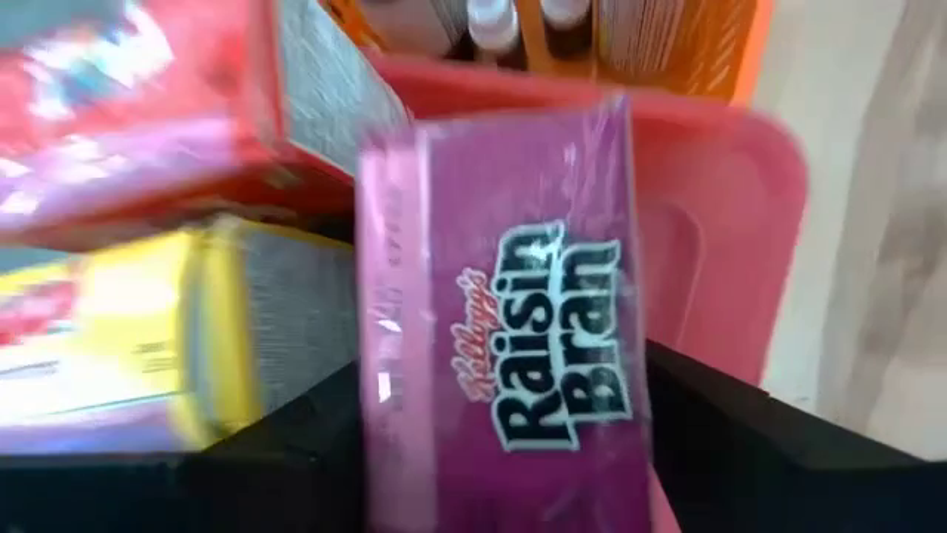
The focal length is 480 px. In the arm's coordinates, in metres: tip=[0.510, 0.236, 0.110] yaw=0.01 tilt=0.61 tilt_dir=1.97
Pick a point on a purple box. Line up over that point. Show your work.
Purple box: at (509, 296)
Spot straight below the gripper: (521, 354)
Error right in the picture ~ 0.007 m, ignoring height (the point only appears left of the landing spot because of the viewpoint)
Error up in the picture ~ 0.007 m
Picture right, in the arm's axes = (cos(yaw), sin(yaw)) = (cos(0.01), sin(0.01)) = (1.000, 0.010)
Picture up, in the arm's axes = (-sin(yaw), cos(yaw)) = (-0.010, 1.000)
Move = error right * picture right + error up * picture up = 0.007 * (1.000, 0.010) + 0.007 * (-0.010, 1.000) = (0.007, 0.007) m
Target = tip + move = (0.510, 0.236) + (0.007, 0.007) = (0.517, 0.243) m
Length of the move = sqrt(0.007**2 + 0.007**2) = 0.010 m
Already lined up (within 0.02 m)? 0.010 < 0.02, so yes
